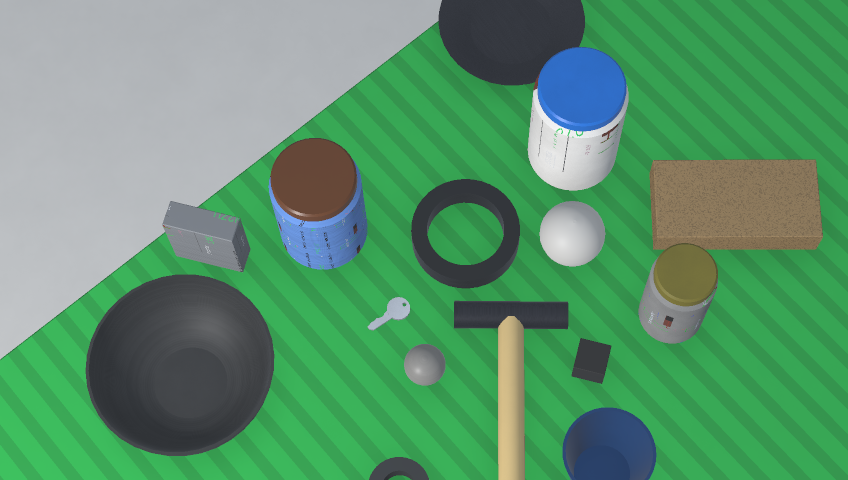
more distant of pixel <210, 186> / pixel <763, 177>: pixel <210, 186>
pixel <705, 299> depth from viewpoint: 1.46 meters
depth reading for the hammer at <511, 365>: 1.53 meters
